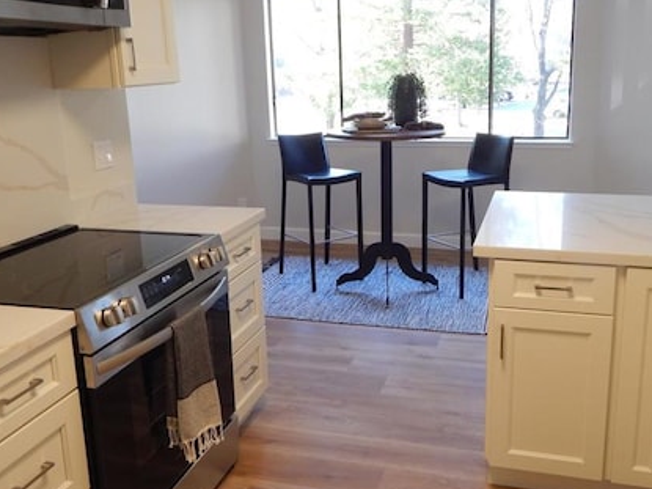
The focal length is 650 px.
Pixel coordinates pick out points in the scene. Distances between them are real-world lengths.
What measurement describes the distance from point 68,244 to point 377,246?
246cm

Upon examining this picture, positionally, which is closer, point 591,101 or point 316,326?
point 316,326

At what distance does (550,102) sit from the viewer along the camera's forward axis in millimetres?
4844

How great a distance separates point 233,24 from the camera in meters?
5.21

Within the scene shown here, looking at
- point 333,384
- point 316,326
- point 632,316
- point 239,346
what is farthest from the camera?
point 316,326

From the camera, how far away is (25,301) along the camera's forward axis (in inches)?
66.3

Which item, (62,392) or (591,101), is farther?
(591,101)

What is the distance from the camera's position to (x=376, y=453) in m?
2.57

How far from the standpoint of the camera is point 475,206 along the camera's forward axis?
5089 millimetres

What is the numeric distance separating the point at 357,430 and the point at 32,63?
1854 mm

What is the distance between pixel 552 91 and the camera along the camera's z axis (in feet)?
15.8

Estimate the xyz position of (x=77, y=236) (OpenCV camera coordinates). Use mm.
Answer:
(-867, -30, 2337)

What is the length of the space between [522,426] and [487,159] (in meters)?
2.56

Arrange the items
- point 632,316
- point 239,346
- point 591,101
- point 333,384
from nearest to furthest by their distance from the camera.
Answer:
1. point 632,316
2. point 239,346
3. point 333,384
4. point 591,101

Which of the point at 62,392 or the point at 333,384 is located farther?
the point at 333,384

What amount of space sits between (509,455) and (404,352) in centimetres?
123

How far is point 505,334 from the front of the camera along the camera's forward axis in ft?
6.87

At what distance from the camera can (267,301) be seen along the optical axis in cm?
423

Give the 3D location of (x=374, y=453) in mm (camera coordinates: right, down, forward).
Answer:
(192, 808, 2570)

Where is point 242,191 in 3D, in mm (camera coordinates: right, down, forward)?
(-701, -456, 5559)

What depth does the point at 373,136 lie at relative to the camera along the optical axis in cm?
391

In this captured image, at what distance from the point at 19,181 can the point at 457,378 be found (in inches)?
81.0

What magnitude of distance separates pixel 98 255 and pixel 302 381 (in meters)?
1.38
